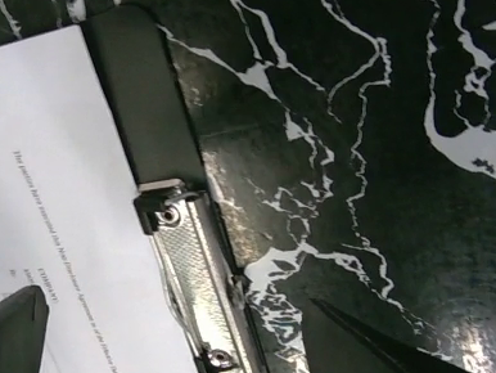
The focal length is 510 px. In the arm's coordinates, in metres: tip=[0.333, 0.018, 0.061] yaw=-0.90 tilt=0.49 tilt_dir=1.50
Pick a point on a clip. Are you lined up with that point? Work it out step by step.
Clip: at (195, 283)
Going straight down, the gripper lands at: (218, 230)
Error right in the picture ≈ -0.009 m
Error up in the picture ≈ -0.027 m
Picture right, in the arm's axes = (cos(yaw), sin(yaw)) = (cos(-0.90), sin(-0.90)) = (0.622, -0.783)
Picture up, in the arm's axes = (-sin(yaw), cos(yaw)) = (0.783, 0.622)
Move = error right × picture right + error up × picture up = -0.009 × (0.622, -0.783) + (-0.027) × (0.783, 0.622) = (-0.027, -0.010) m
New position = tip + move = (0.333, 0.018) + (-0.027, -0.010) = (0.306, 0.008) m
Distance to move = √((-0.027)² + (-0.010)²) = 0.029 m
Lined up (within 0.02 m)? 0.029 ≥ 0.02, so no
